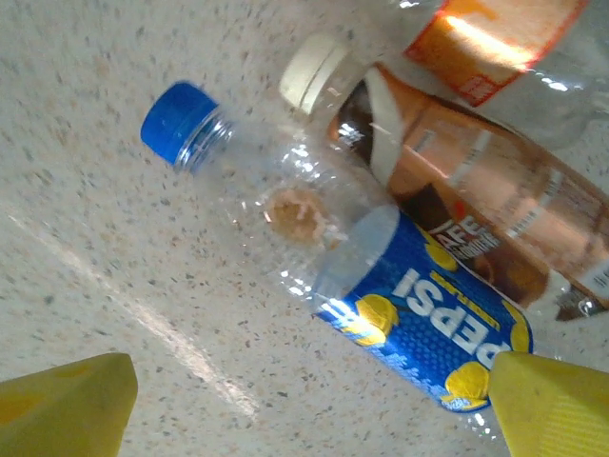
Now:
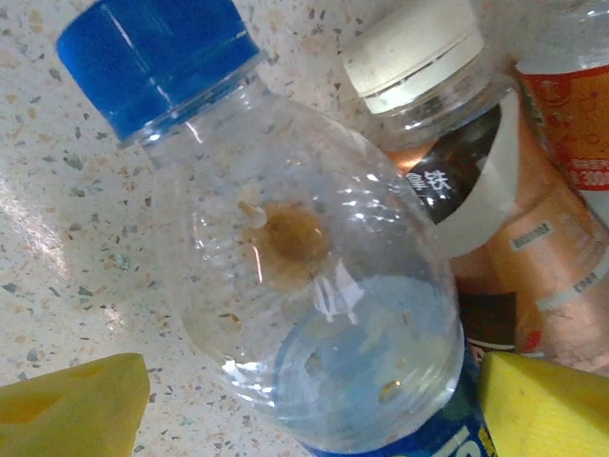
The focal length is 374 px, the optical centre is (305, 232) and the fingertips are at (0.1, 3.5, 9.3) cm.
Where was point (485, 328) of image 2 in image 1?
[432, 216]
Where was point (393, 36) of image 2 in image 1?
[291, 71]
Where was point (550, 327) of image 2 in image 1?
[462, 194]
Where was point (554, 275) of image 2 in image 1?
[448, 160]
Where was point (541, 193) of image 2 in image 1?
[419, 115]
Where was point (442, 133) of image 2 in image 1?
[339, 107]
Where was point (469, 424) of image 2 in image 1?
[418, 268]
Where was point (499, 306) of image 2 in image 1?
[428, 196]
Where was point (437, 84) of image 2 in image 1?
[324, 83]
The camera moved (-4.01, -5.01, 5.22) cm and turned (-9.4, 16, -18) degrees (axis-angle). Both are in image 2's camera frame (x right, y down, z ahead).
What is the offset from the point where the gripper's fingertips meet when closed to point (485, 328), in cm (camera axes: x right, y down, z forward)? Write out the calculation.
In image 1: (432, 216)
Lens distortion: small
With the camera's turn undone = (432, 216) rotated by (9.4, -16, 18) degrees = (333, 180)
Disparity in x = 333 − 485 = -152 px
Pixels from centre = 333 − 305 = 28 px
Depth = (focal length × move right − pixels from centre × move ahead) / disparity = (374 × (-4.01) − 28 × 5.22) / (-152) = (-1499.74 − 146.16) / (-152) = -1645.9 / (-152) = 10.8 cm
Right of the camera = (x − centre x) × depth / focal length = (485 − 305) × 10.8 / 374 = 5.2 cm
Down from the camera = (y − centre y) × depth / focal length = (328 − 232) × 10.8 / 374 = 2.8 cm
From the fingertips = (right, down, depth) − fingertips = (5.2, 2.8, 10.8) − (0.1, 3.5, 9.3) = (5.1, -0.7, 1.5) cm
Between the fingers? no
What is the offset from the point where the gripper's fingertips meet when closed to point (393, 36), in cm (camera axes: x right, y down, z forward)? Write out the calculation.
In image 1: (291, 71)
Lens distortion: small
With the camera's turn undone = (291, 71) rotated by (9.4, -16, 18) degrees = (247, -28)
Disparity in x = 247 − 393 = -146 px
Pixels from centre = 247 − 305 = -58 px
Depth = (focal length × move right − pixels from centre × move ahead) / disparity = (374 × (-4.01) − (-58) × 5.22) / (-146) = (-1499.74 − (-302.76)) / (-146) = -1196.98 / (-146) = 8.2 cm
Right of the camera = (x − centre x) × depth / focal length = (393 − 305) × 8.2 / 374 = 1.9 cm
Down from the camera = (y − centre y) × depth / focal length = (36 − 232) × 8.2 / 374 = -4.3 cm
From the fingertips = (right, down, depth) − fingertips = (1.9, -4.3, 8.2) − (0.1, 3.5, 9.3) = (1.8, -7.8, -1.1) cm
Between the fingers? no
